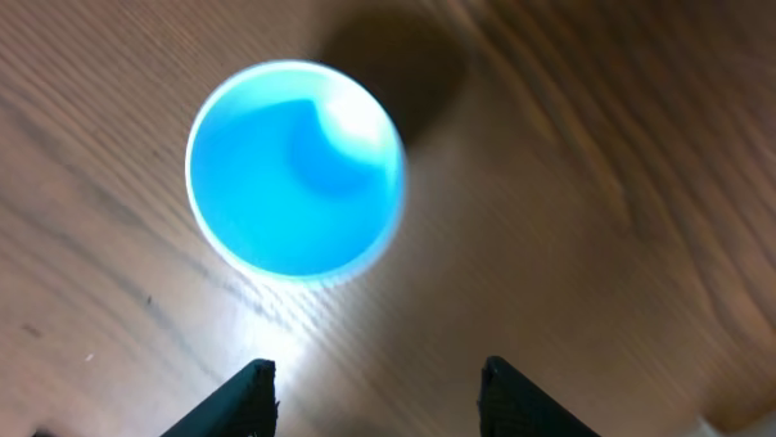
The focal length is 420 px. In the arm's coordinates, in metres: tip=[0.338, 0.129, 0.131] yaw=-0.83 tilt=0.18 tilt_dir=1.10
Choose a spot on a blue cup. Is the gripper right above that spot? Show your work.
Blue cup: pixel (294, 161)
Spot straight below the gripper: (383, 219)
Offset right in the picture ≈ -0.046 m
Offset up in the picture ≈ 0.033 m
Picture right, in the arm's axes = (cos(yaw), sin(yaw)) = (cos(-0.83), sin(-0.83)) = (0.675, -0.738)
Picture up, in the arm's axes = (-sin(yaw), cos(yaw)) = (0.738, 0.675)
Move = offset right × picture right + offset up × picture up = -0.046 × (0.675, -0.738) + 0.033 × (0.738, 0.675) = (-0.007, 0.056) m
New position = tip + move = (0.338, 0.129) + (-0.007, 0.056) = (0.331, 0.185) m
Length of the move = √((-0.007)² + 0.056²) = 0.056 m
Lined up (within 0.02 m)? 0.056 ≥ 0.02, so no
